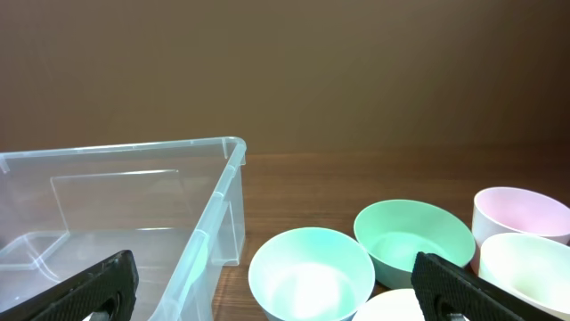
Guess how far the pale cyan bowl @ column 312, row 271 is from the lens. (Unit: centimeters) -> The pale cyan bowl @ column 312, row 271 sits about 33 cm away.
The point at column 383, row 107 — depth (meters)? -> Depth: 0.58 m.
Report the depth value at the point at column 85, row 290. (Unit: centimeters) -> 7 cm from the camera.
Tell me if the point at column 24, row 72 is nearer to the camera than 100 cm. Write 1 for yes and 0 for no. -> 1
